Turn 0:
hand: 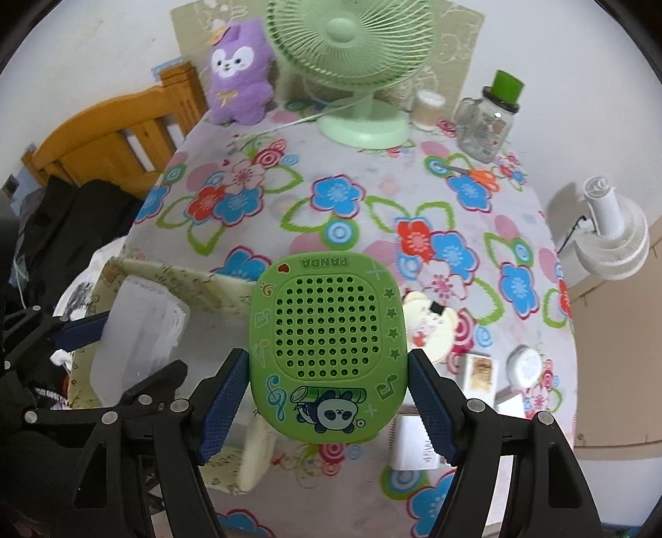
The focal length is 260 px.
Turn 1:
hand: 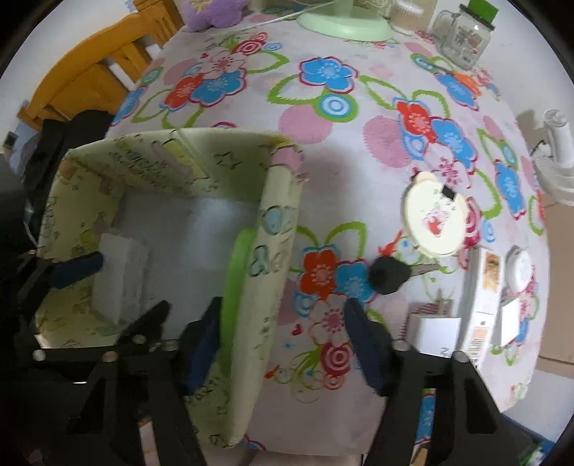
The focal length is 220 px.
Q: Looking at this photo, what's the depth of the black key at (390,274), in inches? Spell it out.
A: Six inches.
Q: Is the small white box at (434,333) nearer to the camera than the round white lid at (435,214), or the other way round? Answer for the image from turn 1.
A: The small white box.
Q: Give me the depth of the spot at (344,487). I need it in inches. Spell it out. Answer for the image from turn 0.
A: Seven inches.
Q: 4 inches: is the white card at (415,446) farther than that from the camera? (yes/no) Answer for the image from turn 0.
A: Yes.
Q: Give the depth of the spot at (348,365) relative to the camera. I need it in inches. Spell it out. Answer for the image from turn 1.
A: Six inches.
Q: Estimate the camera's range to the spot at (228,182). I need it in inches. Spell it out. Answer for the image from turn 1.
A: Six inches.
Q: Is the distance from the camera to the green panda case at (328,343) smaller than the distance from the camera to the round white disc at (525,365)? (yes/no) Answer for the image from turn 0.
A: Yes.
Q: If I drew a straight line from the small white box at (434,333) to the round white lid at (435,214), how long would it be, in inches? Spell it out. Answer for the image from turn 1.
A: Four inches.
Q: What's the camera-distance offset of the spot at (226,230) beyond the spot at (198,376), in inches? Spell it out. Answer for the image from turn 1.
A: Four inches.
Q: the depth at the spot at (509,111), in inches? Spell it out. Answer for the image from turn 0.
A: Twelve inches.
